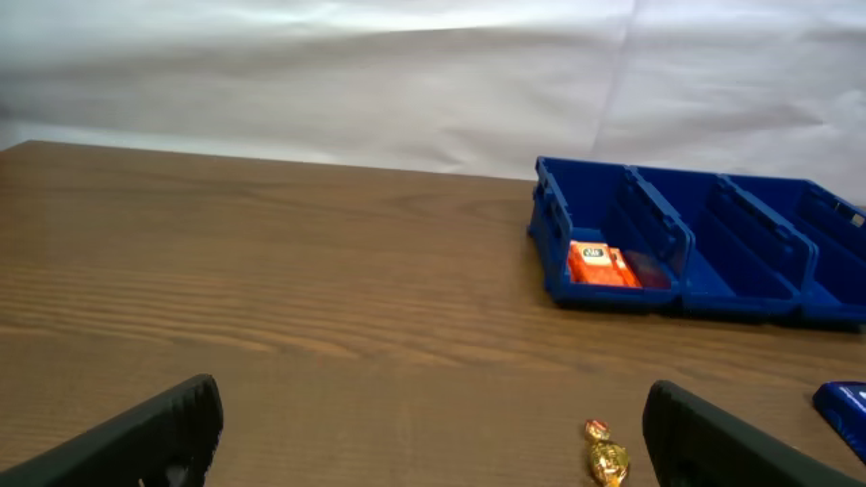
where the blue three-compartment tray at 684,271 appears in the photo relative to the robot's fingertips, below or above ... Above
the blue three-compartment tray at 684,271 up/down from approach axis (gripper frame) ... Down: 102 millimeters
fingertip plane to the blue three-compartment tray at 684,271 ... 247 millimeters
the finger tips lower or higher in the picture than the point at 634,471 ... Higher
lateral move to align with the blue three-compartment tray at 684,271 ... Right: 194 millimeters
